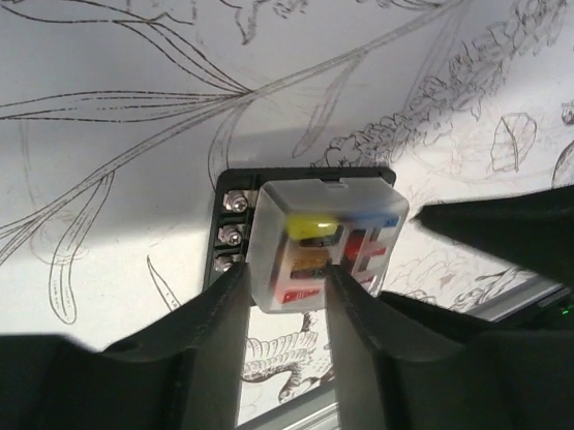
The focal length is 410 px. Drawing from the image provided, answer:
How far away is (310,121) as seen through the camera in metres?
0.156

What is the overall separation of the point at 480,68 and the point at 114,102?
15.6 cm

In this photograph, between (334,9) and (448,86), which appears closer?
(334,9)

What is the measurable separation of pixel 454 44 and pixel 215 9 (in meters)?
0.103

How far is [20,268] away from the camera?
0.444 feet

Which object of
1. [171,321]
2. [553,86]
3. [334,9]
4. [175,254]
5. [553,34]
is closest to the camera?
[171,321]

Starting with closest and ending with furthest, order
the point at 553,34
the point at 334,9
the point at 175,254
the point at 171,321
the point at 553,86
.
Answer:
the point at 171,321 → the point at 334,9 → the point at 175,254 → the point at 553,34 → the point at 553,86

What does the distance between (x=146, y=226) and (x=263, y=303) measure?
0.179 feet

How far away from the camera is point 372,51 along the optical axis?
0.498 feet

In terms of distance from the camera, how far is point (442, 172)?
0.690ft

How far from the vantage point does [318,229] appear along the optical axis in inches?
5.76

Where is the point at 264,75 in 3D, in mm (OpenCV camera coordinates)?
(-8, -47, 138)

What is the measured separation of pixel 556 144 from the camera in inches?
9.74

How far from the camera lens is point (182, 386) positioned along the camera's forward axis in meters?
0.062

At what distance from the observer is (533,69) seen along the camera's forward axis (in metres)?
0.199

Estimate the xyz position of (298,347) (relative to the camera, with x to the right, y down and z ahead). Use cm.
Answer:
(0.7, 7.9, 23.9)

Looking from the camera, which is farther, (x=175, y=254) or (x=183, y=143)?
(x=175, y=254)

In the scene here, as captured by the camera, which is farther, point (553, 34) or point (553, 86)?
point (553, 86)

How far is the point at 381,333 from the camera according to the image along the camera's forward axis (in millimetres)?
81

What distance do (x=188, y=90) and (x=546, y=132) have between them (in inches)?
8.38

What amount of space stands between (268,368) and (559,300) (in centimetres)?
29.7

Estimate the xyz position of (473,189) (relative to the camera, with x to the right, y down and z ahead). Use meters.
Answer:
(0.108, -0.015, 0.232)

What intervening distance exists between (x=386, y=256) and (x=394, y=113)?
0.202 feet
